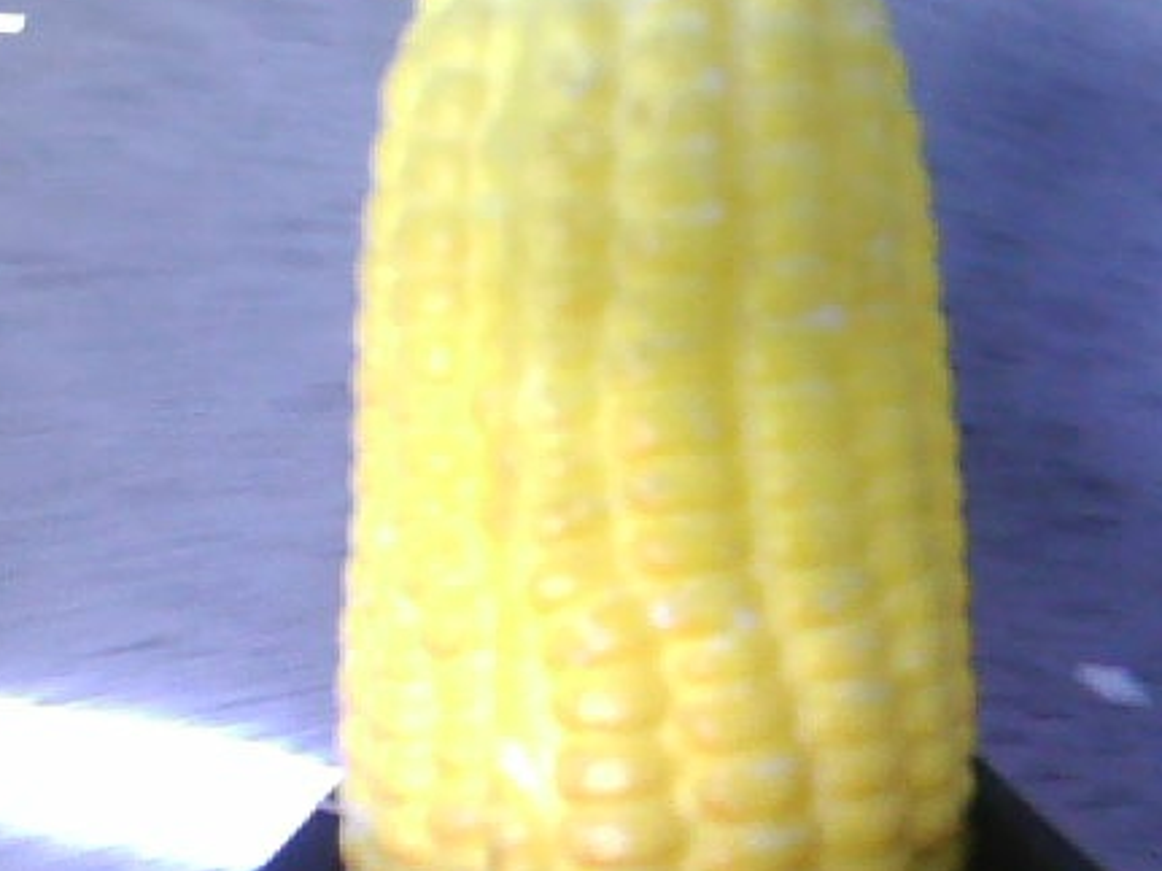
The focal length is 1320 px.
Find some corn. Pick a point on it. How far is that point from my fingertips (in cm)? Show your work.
Where the fingertips would meet: at (672, 853), depth ~ 11.7 cm
Corn: at (661, 710), depth ~ 8.1 cm
Forward = object depth - fingertip depth = 8.1 - 11.7 = -3.6 cm
Right of the fingertips ~ -0.2 cm
Down from the fingertips ~ -1.8 cm
Straight-line distance = sqrt(forward**2 + right**2 + down**2) = sqrt((-3.6)**2 + (-0.2)**2 + (-1.8)**2) = 4.0 cm
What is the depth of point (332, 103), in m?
0.22
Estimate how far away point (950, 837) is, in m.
0.10
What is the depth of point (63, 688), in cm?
21.6
